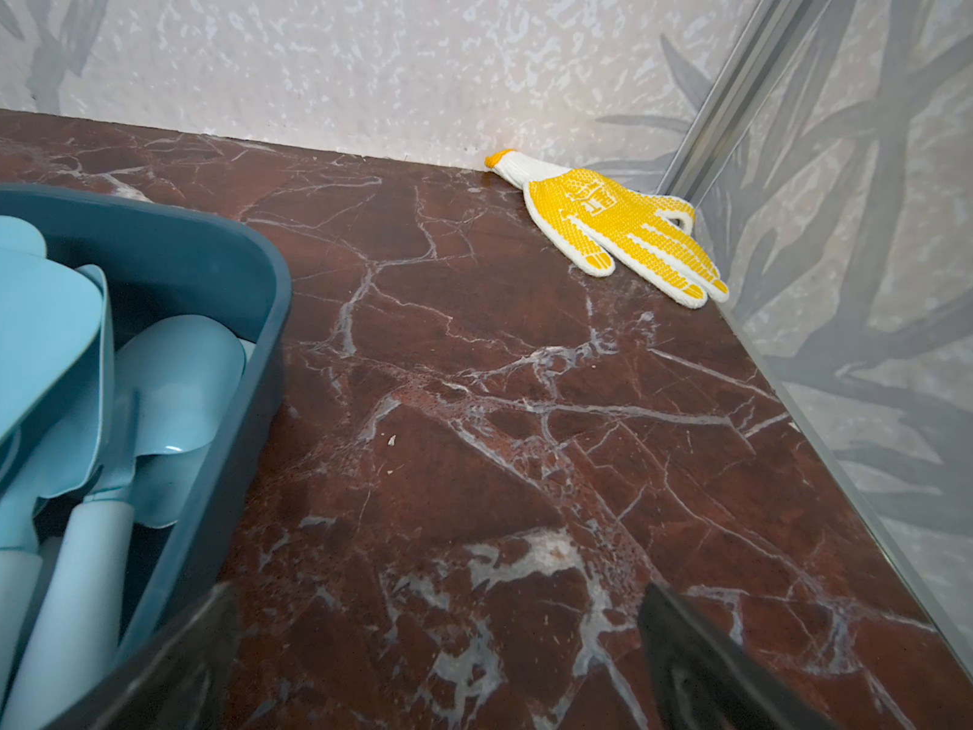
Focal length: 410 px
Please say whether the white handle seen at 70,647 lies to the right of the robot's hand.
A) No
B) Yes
A
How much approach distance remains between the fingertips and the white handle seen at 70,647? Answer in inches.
0.4 in
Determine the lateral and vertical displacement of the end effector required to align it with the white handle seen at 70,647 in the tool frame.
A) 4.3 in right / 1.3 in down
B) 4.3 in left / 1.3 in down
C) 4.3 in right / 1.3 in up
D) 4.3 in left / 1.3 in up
B
